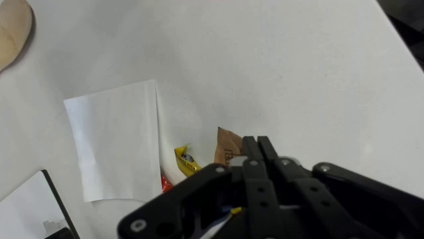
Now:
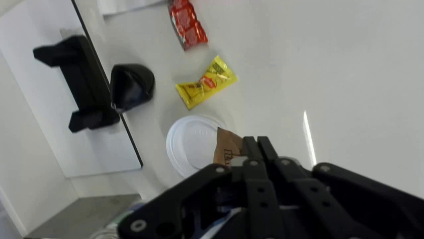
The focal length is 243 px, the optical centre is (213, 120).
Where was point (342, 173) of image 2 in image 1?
on the gripper
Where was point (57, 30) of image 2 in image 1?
[40, 222]
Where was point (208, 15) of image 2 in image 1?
hidden
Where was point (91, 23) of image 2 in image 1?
[73, 212]
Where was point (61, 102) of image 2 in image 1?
out of view
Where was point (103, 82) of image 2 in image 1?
out of view
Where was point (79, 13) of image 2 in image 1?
[60, 203]
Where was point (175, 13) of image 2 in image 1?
hidden
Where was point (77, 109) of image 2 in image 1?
out of view
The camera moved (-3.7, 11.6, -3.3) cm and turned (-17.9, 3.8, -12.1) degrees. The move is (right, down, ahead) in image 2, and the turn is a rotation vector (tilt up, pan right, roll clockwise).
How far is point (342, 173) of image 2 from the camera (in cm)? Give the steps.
In image 1: it moves with the camera, so can't triangulate
Estimated depth ~ 11.7 cm
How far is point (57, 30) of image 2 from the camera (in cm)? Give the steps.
In image 1: (40, 222)
Lens distortion: small
With the camera's turn undone = (40, 222) rotated by (17.9, -3.8, 12.1) degrees = (15, 105)
Parallax in y = 105 - 30 = 75 px
Pixels from centre = 105 - 120 = -15 px
Depth = (focal length * move down - pixels from centre * move ahead) / parallax = (243 * 11.6 - (-15) * (-3.3)) / 75 = (2818.8 - 49.5) / 75 = 2769.3 / 75 = 36.9 cm
